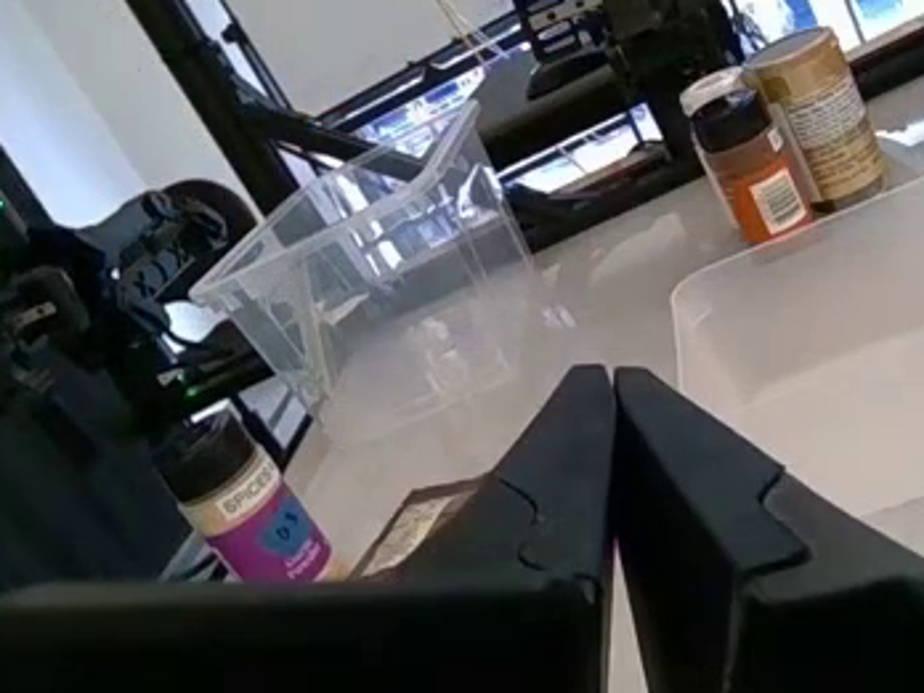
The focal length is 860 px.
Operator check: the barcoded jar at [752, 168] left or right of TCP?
right
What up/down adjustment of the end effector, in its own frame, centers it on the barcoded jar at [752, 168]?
Down by 76 millimetres.
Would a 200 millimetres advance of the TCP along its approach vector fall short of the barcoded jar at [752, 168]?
Yes.
